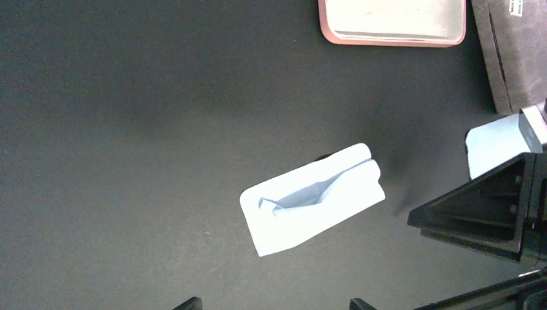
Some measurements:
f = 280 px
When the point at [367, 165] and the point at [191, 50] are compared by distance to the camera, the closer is the point at [191, 50].
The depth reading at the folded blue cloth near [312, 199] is 25.3 centimetres.
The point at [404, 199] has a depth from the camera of 28.9 centimetres.
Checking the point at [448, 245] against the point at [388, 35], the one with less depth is the point at [388, 35].
